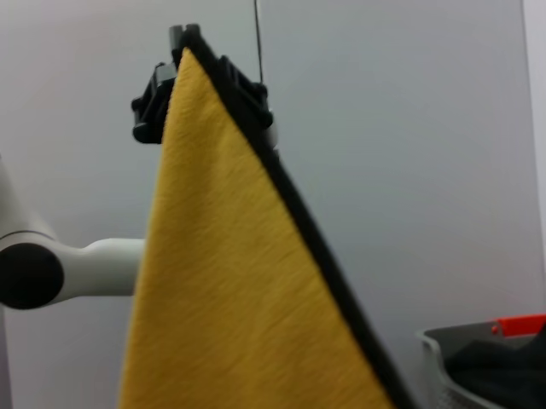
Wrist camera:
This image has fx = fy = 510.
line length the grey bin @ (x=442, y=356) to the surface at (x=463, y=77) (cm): 42
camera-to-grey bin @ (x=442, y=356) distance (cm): 56
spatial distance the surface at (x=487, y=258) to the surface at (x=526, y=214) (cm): 9
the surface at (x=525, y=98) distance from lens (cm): 77
